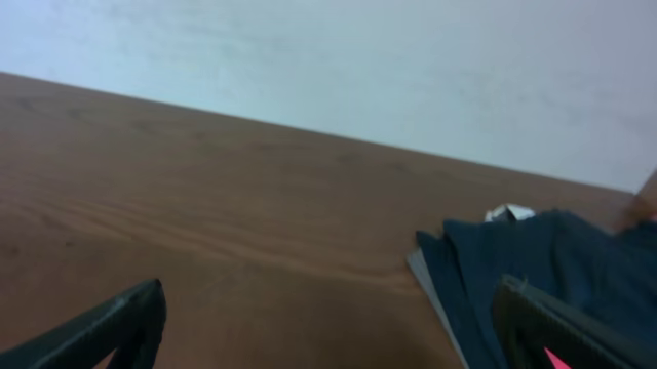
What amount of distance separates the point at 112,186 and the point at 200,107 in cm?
26.8

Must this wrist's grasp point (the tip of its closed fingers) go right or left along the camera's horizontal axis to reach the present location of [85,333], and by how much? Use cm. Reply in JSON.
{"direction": "left", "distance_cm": 4.8}

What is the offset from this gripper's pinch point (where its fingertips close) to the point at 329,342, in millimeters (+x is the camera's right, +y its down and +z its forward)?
(3, 93, 171)

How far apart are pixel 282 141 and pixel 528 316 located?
1.679 feet

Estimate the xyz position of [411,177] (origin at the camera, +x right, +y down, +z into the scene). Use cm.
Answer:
(13.6, -0.8, 53.0)

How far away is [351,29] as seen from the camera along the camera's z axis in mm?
526

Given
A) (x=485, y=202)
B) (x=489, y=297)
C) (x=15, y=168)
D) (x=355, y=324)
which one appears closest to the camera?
(x=355, y=324)

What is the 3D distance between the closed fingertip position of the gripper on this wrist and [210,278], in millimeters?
235

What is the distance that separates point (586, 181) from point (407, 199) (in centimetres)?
40.4

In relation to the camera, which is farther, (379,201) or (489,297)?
(379,201)

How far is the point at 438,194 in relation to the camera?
499 mm

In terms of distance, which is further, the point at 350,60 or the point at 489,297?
the point at 350,60

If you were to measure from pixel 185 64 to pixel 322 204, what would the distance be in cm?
36.6

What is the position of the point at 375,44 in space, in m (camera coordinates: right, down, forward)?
(0.080, -0.223, 0.534)

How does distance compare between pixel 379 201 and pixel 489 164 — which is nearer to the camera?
pixel 379 201

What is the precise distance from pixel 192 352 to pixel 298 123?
0.44 m

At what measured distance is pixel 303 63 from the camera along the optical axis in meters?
0.56

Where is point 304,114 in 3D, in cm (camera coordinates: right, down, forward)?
(-3.8, -12.4, 60.2)

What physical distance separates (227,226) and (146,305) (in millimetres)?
283

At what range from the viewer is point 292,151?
54.0cm

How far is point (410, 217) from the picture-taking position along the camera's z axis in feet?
1.42

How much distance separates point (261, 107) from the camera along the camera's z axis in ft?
1.98

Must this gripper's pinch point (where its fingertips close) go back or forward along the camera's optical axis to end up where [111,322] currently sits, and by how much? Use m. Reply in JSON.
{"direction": "back", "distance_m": 0.022}

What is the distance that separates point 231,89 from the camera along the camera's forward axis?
59.1 centimetres

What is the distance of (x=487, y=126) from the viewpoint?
1.918 feet

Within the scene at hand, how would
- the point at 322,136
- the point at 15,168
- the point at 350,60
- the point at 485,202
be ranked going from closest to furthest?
the point at 15,168 < the point at 485,202 < the point at 350,60 < the point at 322,136

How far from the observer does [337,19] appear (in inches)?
20.52
